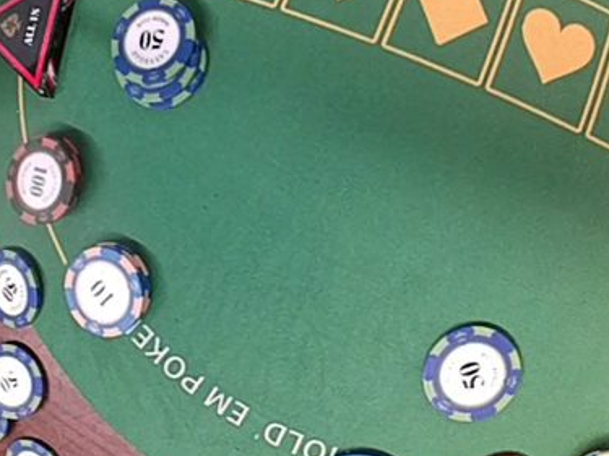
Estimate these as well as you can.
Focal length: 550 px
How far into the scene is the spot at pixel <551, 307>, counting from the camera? ~205 millimeters.
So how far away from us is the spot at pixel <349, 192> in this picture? ~217 millimeters.
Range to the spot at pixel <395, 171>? ~214 millimeters.
